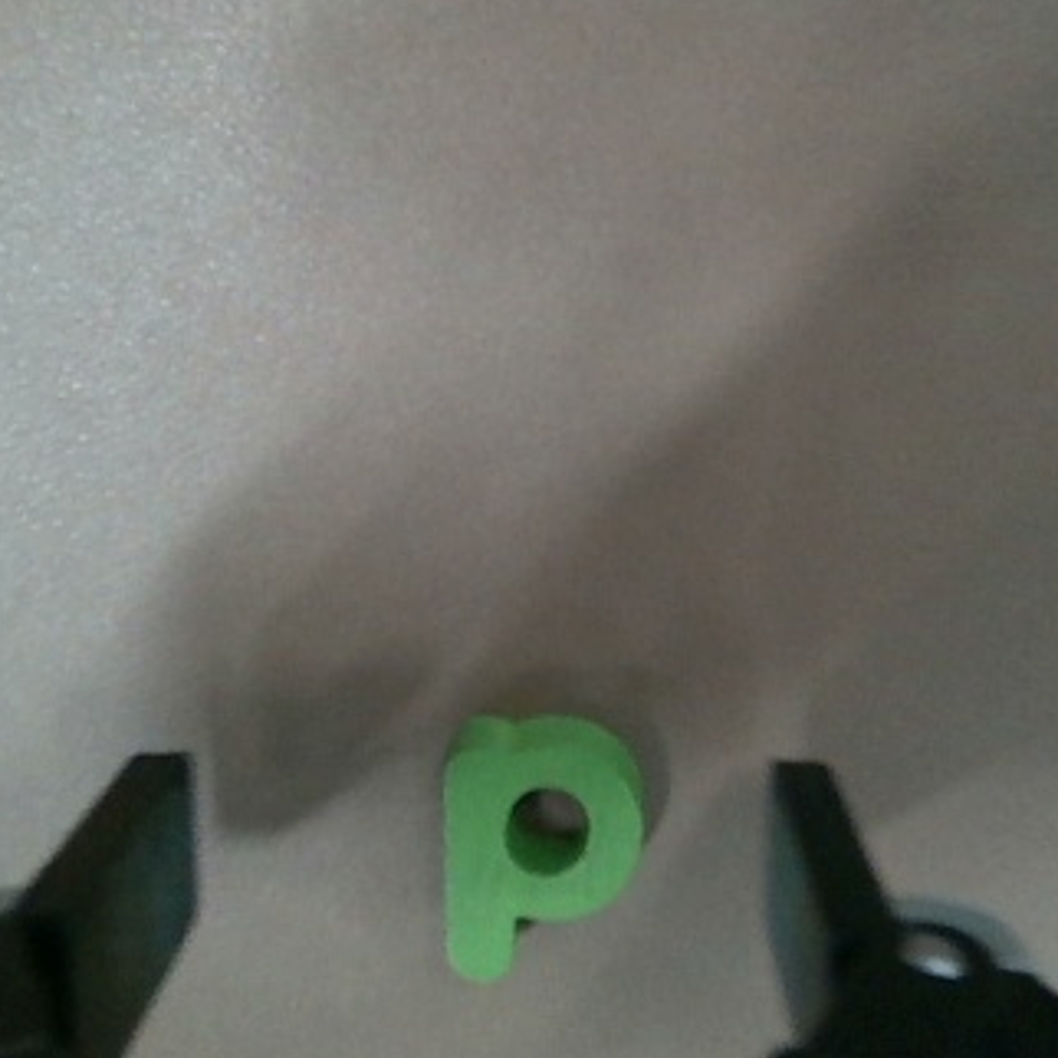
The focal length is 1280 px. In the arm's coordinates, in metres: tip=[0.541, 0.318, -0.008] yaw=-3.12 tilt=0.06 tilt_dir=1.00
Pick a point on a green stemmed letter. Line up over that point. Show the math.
Green stemmed letter: at (540, 842)
Going straight down, the gripper lands at: (489, 812)
Gap right in the picture ≈ 0.007 m
Gap up in the picture ≈ -0.002 m
Picture right, in the arm's axes = (cos(yaw), sin(yaw)) = (cos(-3.12), sin(-3.12)) = (-1.000, -0.022)
Picture up, in the arm's axes = (-sin(yaw), cos(yaw)) = (0.022, -1.000)
Move = gap right · picture right + gap up · picture up = 0.007 · (-1.000, -0.022) + (-0.002) · (0.022, -1.000) = (-0.007, 0.002) m
New position = tip + move = (0.541, 0.318) + (-0.007, 0.002) = (0.534, 0.320) m
Length of the move = √((-0.007)² + 0.002²) = 0.007 m
Already lined up (within 0.02 m)? 0.007 < 0.02, so yes
